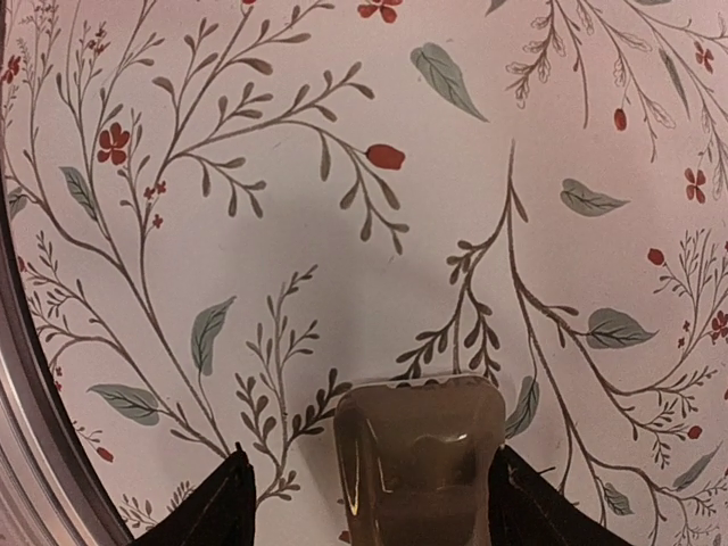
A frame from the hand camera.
pixel <329, 449> or pixel <221, 473> nearer camera:
pixel <221, 473>
pixel <611, 290> depth value (centimeters):
11.2
the remote control located at <420, 456> → pixel <221, 473> length (centimeters):
5.0
range to the remote control located at <420, 456> (centimeters):
9.2
range pixel <625, 444> to pixel <578, 387> (centimeters):
3.8
